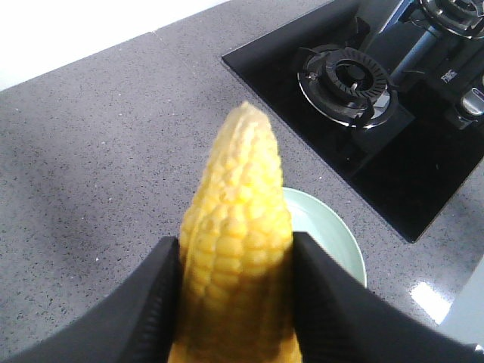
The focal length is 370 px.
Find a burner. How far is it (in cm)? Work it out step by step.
Pixel: (343, 82)
Endpoints: (298, 79), (396, 93)
Apparent span = sqrt((396 - 298)^2 + (93 - 79)^2) = 99 px
Actual span ≈ 17.0 cm
Distance = focal length * actual span / apparent span = 370 * 17.0 / 99 = 63.5 cm
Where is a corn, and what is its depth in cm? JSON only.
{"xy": [236, 231], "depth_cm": 9.9}
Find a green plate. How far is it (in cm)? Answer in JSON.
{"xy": [313, 217], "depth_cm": 48.1}
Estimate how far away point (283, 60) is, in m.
0.64
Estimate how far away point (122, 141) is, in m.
0.49
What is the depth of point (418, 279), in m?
0.48
